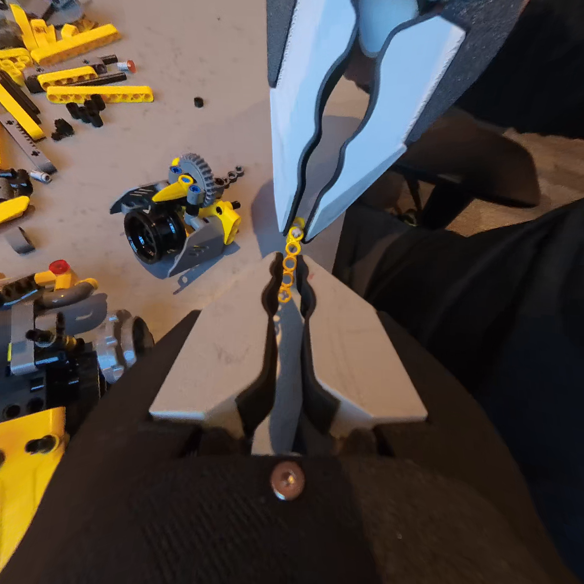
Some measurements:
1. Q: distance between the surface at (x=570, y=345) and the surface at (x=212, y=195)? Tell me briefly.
Somewhere around 19.7 centimetres.
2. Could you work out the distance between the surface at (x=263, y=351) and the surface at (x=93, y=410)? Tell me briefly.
4.2 centimetres
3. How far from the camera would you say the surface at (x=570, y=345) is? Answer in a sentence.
The camera is 13.8 centimetres from the surface at (x=570, y=345).
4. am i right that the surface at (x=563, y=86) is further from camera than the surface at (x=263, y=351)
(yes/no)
Yes
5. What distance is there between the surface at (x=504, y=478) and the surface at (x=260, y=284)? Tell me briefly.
~8.3 centimetres
